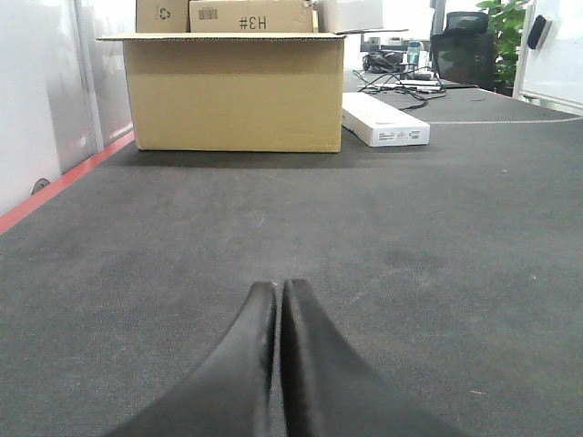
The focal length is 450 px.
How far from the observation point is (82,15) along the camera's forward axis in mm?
997

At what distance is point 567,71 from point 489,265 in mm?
1259

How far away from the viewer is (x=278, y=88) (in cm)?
92.8

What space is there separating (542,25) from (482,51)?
1.80 metres

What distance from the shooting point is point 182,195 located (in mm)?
733

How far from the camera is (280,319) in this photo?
101 millimetres

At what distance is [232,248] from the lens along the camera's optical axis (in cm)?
55.4

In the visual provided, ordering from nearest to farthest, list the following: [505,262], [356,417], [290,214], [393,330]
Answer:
1. [356,417]
2. [393,330]
3. [505,262]
4. [290,214]

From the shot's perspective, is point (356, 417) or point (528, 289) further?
point (528, 289)

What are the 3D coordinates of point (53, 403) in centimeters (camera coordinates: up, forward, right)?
(-14.7, 32.4, -16.5)

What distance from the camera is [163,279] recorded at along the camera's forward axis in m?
0.48

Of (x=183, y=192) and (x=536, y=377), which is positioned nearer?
(x=536, y=377)

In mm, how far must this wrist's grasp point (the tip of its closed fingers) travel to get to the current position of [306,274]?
375

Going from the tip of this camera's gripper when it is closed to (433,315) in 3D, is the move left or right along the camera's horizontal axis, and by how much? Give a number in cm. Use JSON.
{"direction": "right", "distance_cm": 13.9}

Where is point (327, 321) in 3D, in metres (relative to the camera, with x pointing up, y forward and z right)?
(-0.025, 0.093, 0.009)

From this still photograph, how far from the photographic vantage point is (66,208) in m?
0.68

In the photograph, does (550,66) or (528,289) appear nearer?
(528,289)

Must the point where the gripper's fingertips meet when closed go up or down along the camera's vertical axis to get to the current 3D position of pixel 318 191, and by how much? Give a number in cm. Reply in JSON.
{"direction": "up", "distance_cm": 4.2}

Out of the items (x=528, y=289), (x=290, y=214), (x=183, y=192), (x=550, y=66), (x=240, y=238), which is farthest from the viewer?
(x=550, y=66)

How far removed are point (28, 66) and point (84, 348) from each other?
0.60 m

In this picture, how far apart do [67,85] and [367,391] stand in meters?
1.01

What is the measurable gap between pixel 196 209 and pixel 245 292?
24.5 cm

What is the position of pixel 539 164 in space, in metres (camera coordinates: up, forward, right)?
(0.068, 0.889, 0.500)

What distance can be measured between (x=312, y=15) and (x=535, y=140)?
0.61 meters

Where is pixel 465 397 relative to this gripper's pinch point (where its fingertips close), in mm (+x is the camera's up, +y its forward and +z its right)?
(-113, 208, 130)

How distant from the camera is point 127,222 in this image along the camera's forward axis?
63.1cm

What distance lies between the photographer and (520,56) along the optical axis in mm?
1713
